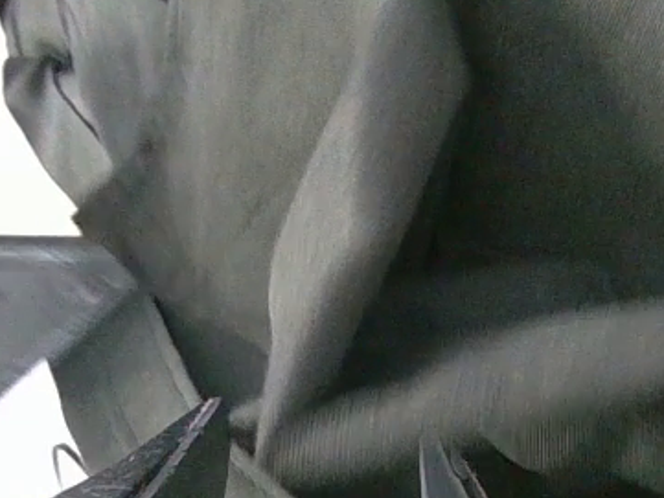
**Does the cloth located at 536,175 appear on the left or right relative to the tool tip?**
right

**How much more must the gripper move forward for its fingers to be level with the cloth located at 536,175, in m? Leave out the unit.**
0.012

